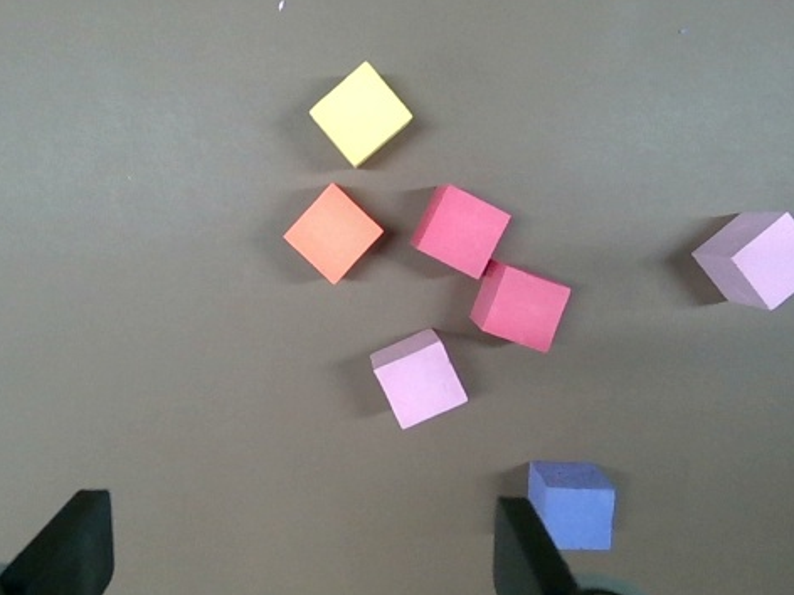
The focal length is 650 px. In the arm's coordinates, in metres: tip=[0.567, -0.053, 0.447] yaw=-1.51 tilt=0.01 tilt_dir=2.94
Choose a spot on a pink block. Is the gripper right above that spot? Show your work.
Pink block: at (461, 227)
Where the gripper would land: (335, 305)
Offset right in the picture ≈ 0.107 m
Offset up in the picture ≈ 0.071 m
Picture right, in the arm's axes = (cos(yaw), sin(yaw)) = (cos(-1.51), sin(-1.51)) = (0.061, -0.998)
Picture up, in the arm's axes = (-sin(yaw), cos(yaw)) = (0.998, 0.061)
Move = offset right · picture right + offset up · picture up = 0.107 · (0.061, -0.998) + 0.071 · (0.998, 0.061) = (0.077, -0.102) m
New position = tip + move = (0.567, -0.053) + (0.077, -0.102) = (0.644, -0.155) m
Length of the move = √(0.077² + (-0.102)²) = 0.128 m
Lined up (within 0.02 m)? 0.128 ≥ 0.02, so no
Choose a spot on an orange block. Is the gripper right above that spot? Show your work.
Orange block: at (333, 234)
Where the gripper would land: (335, 305)
Offset right in the picture ≈ 0.000 m
Offset up in the picture ≈ 0.067 m
Picture right, in the arm's axes = (cos(yaw), sin(yaw)) = (cos(-1.51), sin(-1.51)) = (0.061, -0.998)
Picture up, in the arm's axes = (-sin(yaw), cos(yaw)) = (0.998, 0.061)
Move = offset right · picture right + offset up · picture up = 0.000 · (0.061, -0.998) + 0.067 · (0.998, 0.061) = (0.067, 0.004) m
New position = tip + move = (0.567, -0.053) + (0.067, 0.004) = (0.634, -0.049) m
Length of the move = √(0.067² + 0.004²) = 0.067 m
Lined up (within 0.02 m)? 0.067 ≥ 0.02, so no
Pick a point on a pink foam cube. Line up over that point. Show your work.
Pink foam cube: at (520, 303)
Where the gripper would land: (335, 305)
Offset right in the picture ≈ 0.159 m
Offset up in the picture ≈ 0.005 m
Picture right, in the arm's axes = (cos(yaw), sin(yaw)) = (cos(-1.51), sin(-1.51)) = (0.061, -0.998)
Picture up, in the arm's axes = (-sin(yaw), cos(yaw)) = (0.998, 0.061)
Move = offset right · picture right + offset up · picture up = 0.159 · (0.061, -0.998) + 0.005 · (0.998, 0.061) = (0.015, -0.158) m
New position = tip + move = (0.567, -0.053) + (0.015, -0.158) = (0.582, -0.211) m
Length of the move = √(0.015² + (-0.158)²) = 0.159 m
Lined up before the move (within 0.02 m)? 0.159 ≥ 0.02, so no
